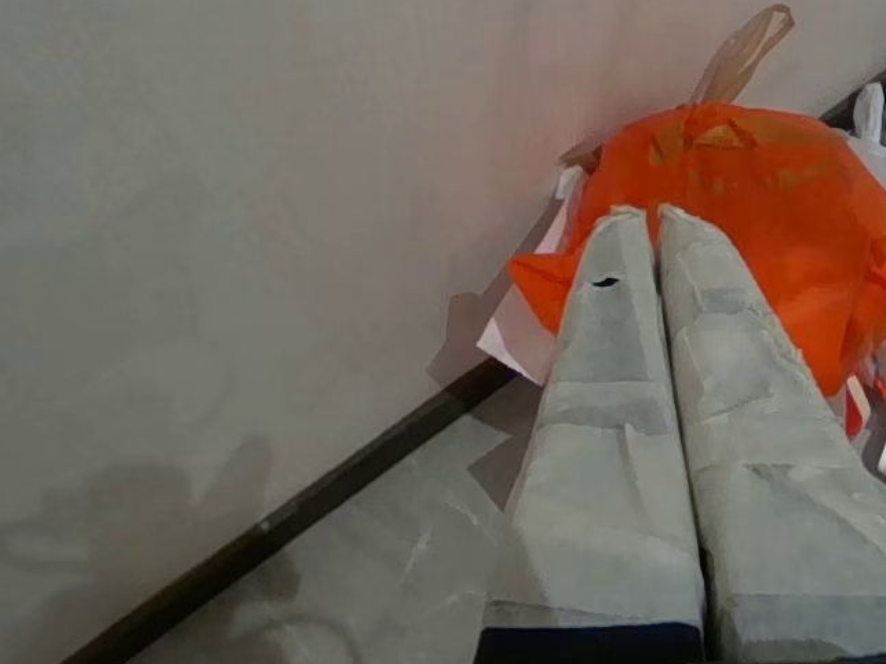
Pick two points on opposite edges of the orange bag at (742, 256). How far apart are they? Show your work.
Real size ≈ 20.0 cm
Edge pixels: (630, 124), (844, 377)
Size in pixels = √((844 − 630)² + (377 − 124)²) = 331 px
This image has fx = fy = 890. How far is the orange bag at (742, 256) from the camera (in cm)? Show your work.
Distance = focal length × real size ÷ size in pixels = 890 × 20.0 ÷ 331 = 53.8 cm
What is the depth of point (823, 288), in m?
0.485
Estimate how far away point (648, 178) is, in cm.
53.4
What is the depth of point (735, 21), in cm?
61.2
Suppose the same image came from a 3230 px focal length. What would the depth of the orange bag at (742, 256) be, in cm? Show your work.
Distance = focal length × real size ÷ size in pixels = 3230 × 20.0 ÷ 331 = 195.2 cm
